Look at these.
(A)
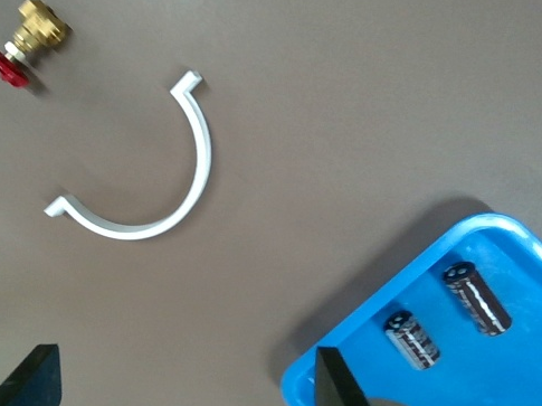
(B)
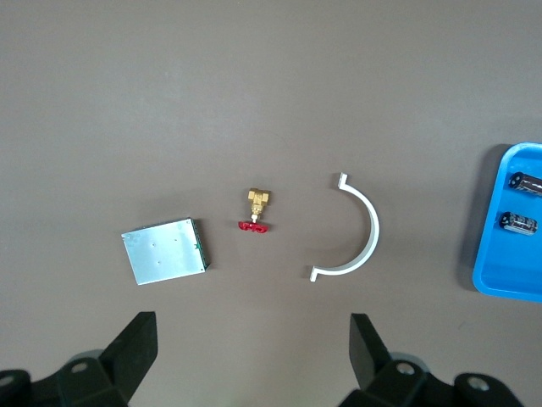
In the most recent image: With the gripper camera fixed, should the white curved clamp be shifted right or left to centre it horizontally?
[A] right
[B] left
B
